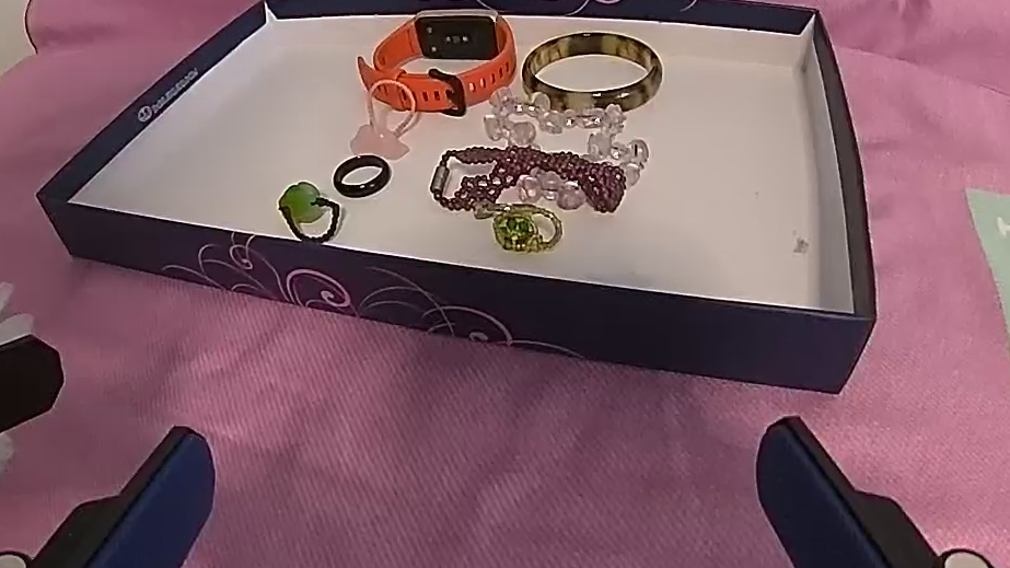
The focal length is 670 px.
Input: If this photo were printed mirror-reversed across a two-page spread, which page would the dark blue shallow box at (736, 265) be on, left or right?
Output: Left.
Input: If you counted objects on each side of the photo's vertical midline, which side's count, right or left, would leave out the dark blue shallow box at (736, 265)?
Output: Left.
